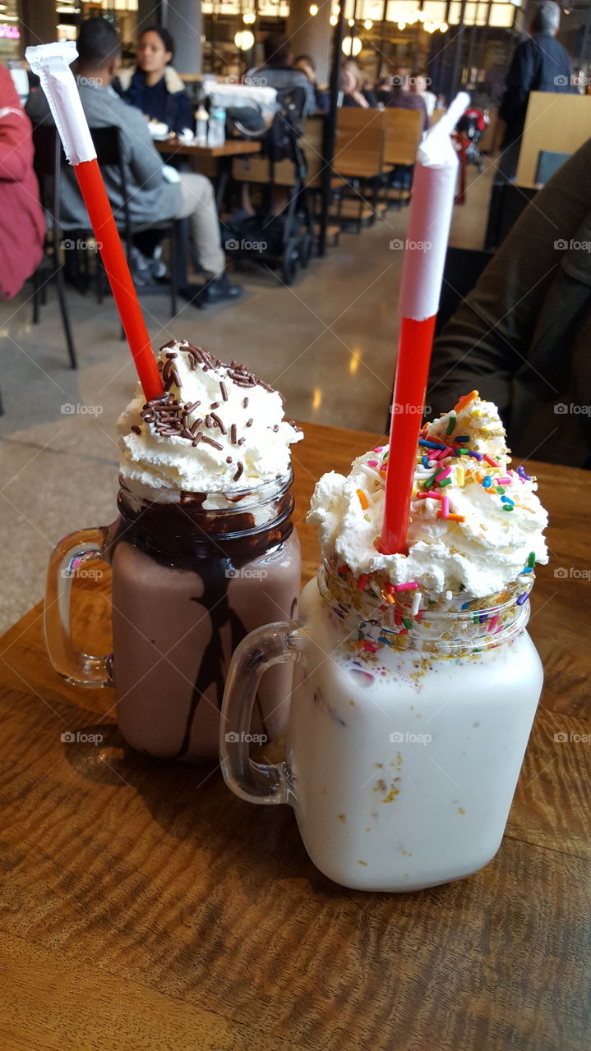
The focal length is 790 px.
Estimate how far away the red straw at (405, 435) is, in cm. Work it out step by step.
Edges: (417, 320), (392, 554)
True size: about 12.4 cm
Size in pixels = sqrt((417 - 392)^2 + (554 - 320)^2) = 235 px
Depth = focal length * true size / size in pixels = 790 * 12.4 / 235 = 41.7 cm
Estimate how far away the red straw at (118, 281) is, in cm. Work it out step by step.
Edges: (84, 161), (158, 398)
True size: about 17.4 cm
Size in pixels = sqrt((158 - 84)^2 + (398 - 161)^2) = 248 px
Depth = focal length * true size / size in pixels = 790 * 17.4 / 248 = 55.4 cm
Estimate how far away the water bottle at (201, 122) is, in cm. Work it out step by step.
Edges: (201, 103), (201, 146)
True size: about 25.2 cm
Size in pixels = 146 - 103 = 43 px
Depth = focal length * true size / size in pixels = 790 * 25.2 / 43 = 463.0 cm
